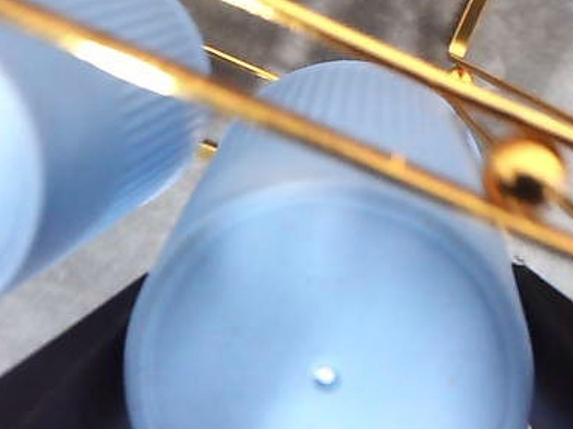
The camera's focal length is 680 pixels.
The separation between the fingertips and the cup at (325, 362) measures 3.3 centimeters.
